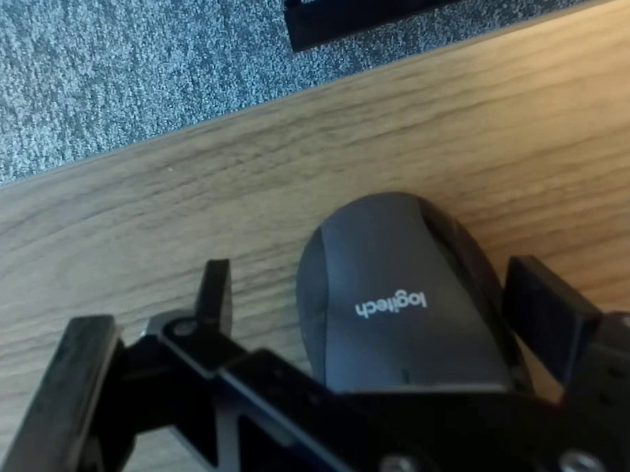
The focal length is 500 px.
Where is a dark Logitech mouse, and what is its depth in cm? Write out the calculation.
Position in the image: (400, 292)
Edge pixels: (296, 292), (501, 292)
Apparent size = 501 - 296 = 205 px
True size ≈ 6.5 cm
Depth = focal length × true size / apparent size = 500 × 6.5 / 205 = 15.9 cm
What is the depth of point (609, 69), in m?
0.164
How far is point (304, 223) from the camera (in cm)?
18.9
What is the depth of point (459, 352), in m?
0.139
